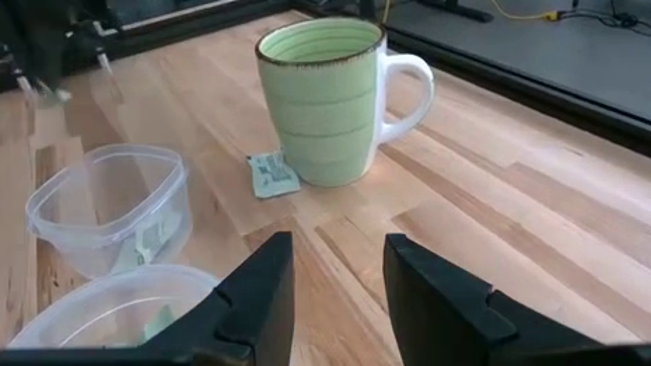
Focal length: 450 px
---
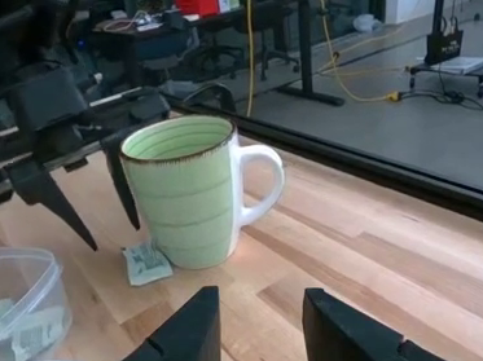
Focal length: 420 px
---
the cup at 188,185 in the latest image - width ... 11.3 cm
